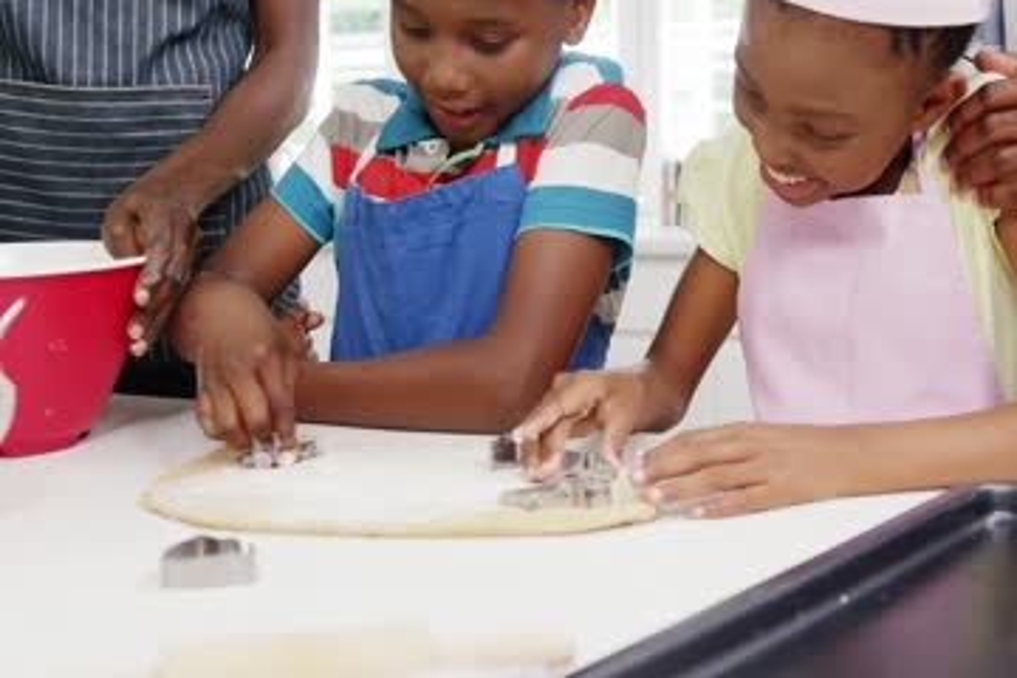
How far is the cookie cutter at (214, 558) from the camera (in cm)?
81.7
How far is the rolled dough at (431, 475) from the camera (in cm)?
98.9
